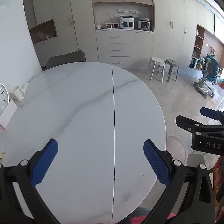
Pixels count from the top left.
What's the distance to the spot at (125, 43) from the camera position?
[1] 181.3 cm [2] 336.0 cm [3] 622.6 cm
[1]
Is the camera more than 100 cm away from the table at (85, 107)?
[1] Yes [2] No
[2]
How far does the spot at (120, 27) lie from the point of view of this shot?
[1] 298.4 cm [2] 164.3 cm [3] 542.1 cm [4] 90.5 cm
[2]
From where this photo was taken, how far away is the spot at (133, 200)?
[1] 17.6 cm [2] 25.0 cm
[2]
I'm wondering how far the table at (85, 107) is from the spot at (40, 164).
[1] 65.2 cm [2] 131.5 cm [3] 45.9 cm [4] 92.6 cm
[3]
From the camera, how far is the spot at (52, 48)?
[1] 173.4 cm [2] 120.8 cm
[1]
